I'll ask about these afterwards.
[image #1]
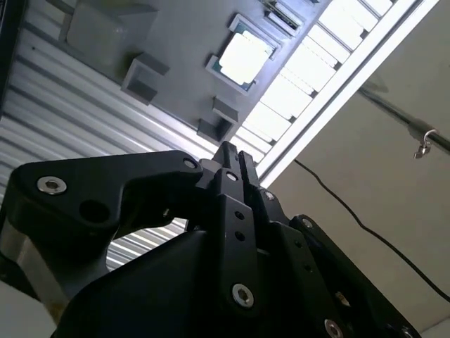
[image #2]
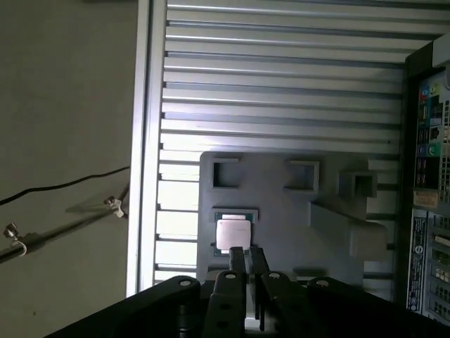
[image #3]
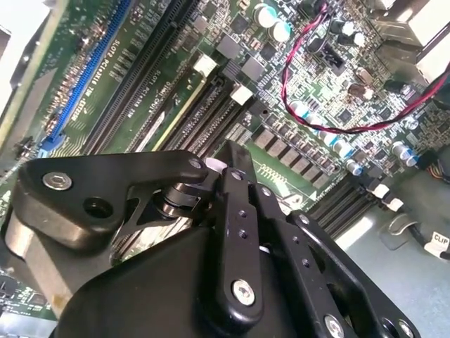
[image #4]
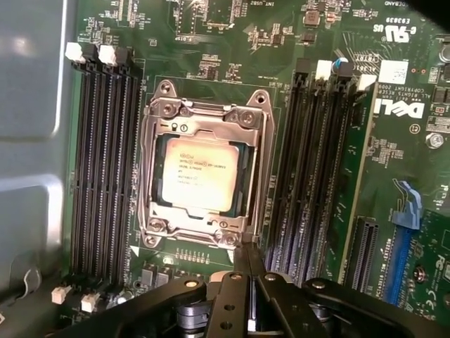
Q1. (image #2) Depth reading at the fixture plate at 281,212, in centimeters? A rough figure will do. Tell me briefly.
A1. From where the picture was taken, the fixture plate at 281,212 is about 36 centimeters away.

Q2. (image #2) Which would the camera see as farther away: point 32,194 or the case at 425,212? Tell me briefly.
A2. Of point 32,194 and the case at 425,212, the one with the larger depth is point 32,194.

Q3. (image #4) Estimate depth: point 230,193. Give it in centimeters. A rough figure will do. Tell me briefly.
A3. Measured from the camera, point 230,193 is 16 centimeters away.

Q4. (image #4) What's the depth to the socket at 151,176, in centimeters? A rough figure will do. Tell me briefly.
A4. The depth of the socket at 151,176 is 16 centimeters.

